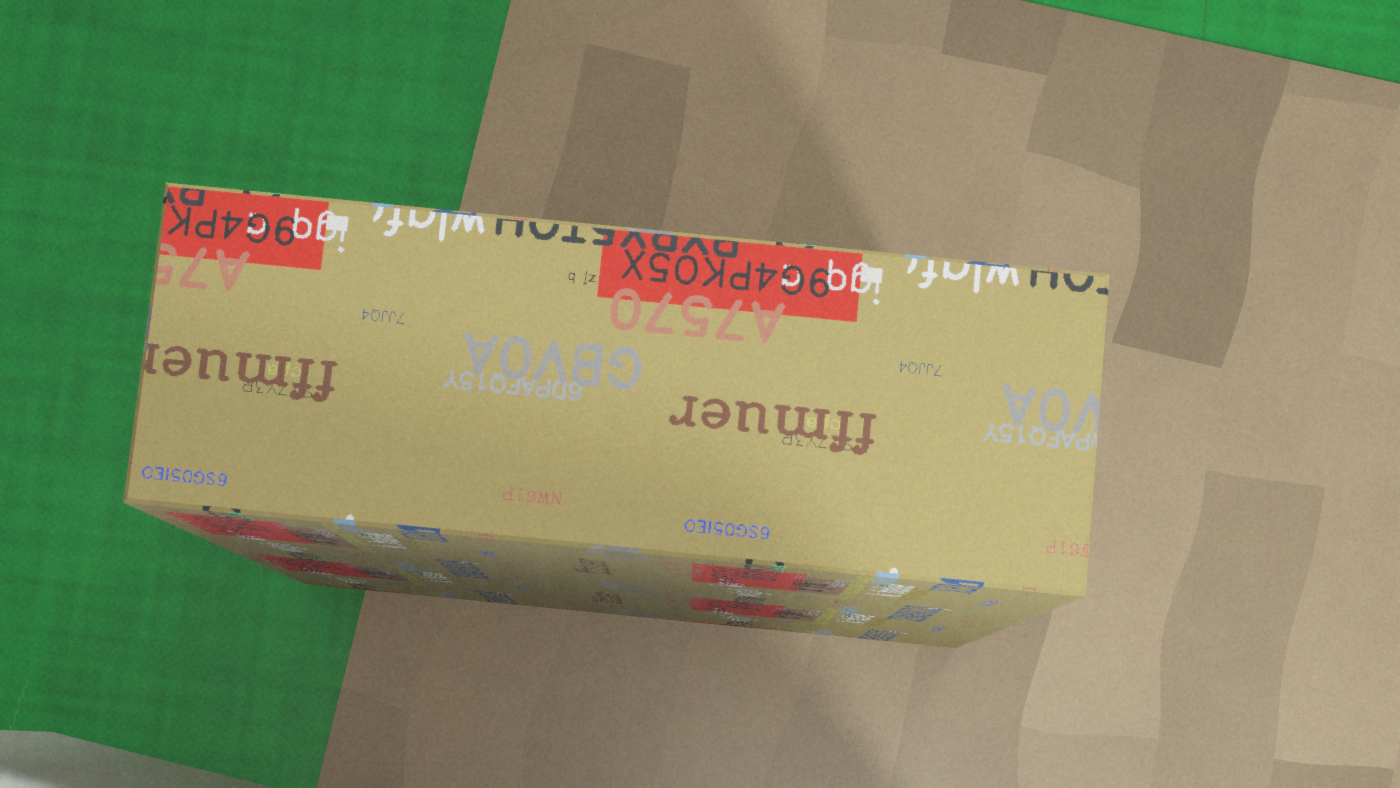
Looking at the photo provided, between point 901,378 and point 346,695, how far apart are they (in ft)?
0.826

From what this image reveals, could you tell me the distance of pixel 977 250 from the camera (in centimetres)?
65.9

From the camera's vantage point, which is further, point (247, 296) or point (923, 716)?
point (923, 716)

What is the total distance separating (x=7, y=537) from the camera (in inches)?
25.51

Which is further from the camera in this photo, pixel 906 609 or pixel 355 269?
pixel 906 609

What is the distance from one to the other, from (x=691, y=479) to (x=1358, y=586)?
27.5 centimetres

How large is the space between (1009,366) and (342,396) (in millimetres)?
119

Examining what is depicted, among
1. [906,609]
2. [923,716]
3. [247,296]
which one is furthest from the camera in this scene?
[923,716]

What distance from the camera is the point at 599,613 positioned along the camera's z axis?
0.644 m

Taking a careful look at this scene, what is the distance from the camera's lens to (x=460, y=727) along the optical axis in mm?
640

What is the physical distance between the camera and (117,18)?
2.194 ft

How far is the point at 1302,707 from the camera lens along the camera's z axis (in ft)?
2.106

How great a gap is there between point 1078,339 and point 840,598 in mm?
88

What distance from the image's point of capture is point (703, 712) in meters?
0.641

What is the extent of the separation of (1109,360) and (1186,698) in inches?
3.59

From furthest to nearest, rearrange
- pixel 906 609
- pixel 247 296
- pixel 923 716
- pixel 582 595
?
pixel 923 716, pixel 582 595, pixel 906 609, pixel 247 296

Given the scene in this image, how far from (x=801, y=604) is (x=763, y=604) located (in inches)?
0.59

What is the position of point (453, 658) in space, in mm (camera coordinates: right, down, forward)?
(-64, 69, 642)

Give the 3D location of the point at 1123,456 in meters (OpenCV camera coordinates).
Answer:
(0.112, 0.017, 0.651)

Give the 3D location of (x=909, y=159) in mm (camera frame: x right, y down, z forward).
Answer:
(56, -63, 663)

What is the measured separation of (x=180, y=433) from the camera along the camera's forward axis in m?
0.438

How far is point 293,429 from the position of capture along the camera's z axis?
17.25 inches
